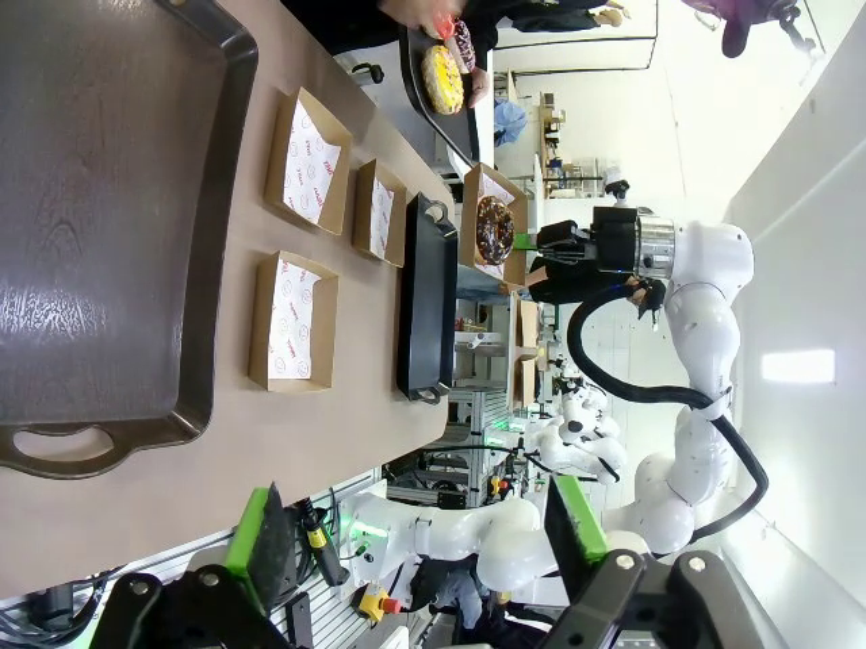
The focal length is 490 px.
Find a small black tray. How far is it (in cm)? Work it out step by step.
Position in the image: (428, 358)
Endpoints: (423, 400), (432, 200)
Size in pixels = √((432 - 423)² + (400 - 200)²) = 200 px
True size ≈ 41.2 cm
Distance = focal length × true size / size in pixels = 490 × 41.2 / 200 = 100.9 cm
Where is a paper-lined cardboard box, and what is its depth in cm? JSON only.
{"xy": [329, 134], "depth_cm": 59.2}
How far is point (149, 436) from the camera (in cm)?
32.7
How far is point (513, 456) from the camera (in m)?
2.761
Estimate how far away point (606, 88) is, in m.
4.878
